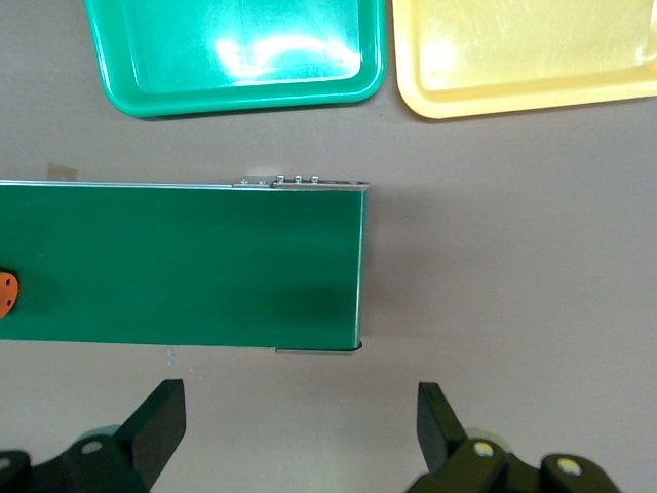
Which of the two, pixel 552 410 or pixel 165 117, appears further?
pixel 552 410

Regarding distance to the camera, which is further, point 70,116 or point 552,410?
point 552,410

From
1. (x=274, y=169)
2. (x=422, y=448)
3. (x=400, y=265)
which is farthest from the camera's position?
(x=400, y=265)

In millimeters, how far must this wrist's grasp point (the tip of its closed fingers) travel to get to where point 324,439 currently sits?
370

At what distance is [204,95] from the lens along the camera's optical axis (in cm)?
36.4

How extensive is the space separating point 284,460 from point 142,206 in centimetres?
36.1

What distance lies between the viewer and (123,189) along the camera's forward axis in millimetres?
331

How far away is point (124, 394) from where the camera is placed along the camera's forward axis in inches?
18.79

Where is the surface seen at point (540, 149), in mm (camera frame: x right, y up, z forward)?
(204, 96, 384)

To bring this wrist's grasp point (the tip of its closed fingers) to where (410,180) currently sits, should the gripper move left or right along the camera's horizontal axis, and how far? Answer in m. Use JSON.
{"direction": "right", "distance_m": 0.089}

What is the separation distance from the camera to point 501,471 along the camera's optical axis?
0.097m

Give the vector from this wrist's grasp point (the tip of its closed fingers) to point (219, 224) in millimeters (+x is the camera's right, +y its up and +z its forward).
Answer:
(-85, 80, 175)

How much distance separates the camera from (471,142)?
0.383 metres

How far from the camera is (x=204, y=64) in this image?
14.41 inches

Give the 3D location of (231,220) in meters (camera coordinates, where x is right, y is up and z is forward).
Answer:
(-0.085, 0.024, 0.337)

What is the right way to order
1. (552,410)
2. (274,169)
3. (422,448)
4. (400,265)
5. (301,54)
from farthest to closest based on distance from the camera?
(552,410), (400,265), (274,169), (301,54), (422,448)

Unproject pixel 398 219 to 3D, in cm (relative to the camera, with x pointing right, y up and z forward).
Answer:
(6.9, 3.0, 40.7)

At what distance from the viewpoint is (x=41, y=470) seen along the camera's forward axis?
0.340ft

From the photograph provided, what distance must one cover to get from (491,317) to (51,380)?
0.521 m

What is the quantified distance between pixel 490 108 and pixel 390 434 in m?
0.384

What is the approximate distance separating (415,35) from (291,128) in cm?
13.9

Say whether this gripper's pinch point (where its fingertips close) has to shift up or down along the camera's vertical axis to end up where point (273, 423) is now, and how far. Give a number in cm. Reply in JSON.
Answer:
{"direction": "down", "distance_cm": 15.5}

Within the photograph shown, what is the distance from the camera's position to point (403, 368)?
0.457 metres

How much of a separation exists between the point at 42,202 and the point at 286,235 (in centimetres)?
21.0

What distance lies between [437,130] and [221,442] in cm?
44.4

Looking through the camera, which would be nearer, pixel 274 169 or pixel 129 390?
pixel 274 169

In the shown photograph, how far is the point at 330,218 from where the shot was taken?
1.108ft
